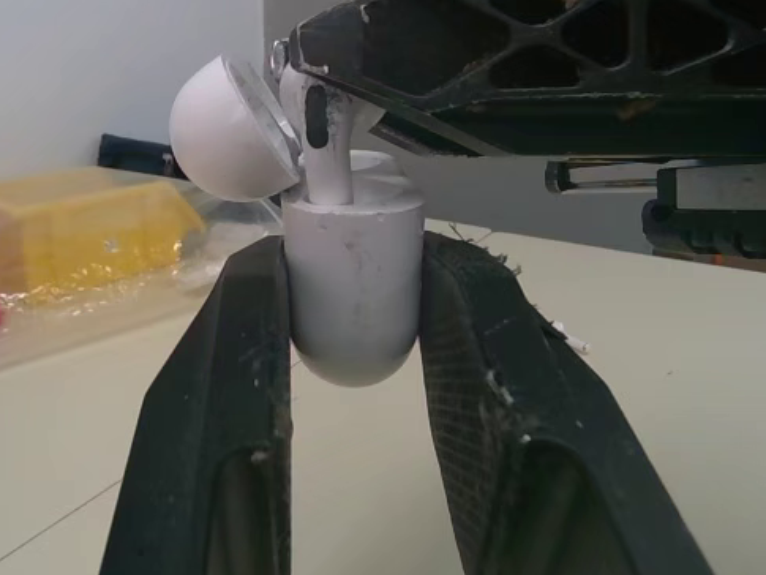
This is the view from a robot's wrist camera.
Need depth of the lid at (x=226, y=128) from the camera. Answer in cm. 8.0 cm
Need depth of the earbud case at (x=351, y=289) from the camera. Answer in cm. 8.1 cm
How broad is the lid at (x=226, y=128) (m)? 0.016 m
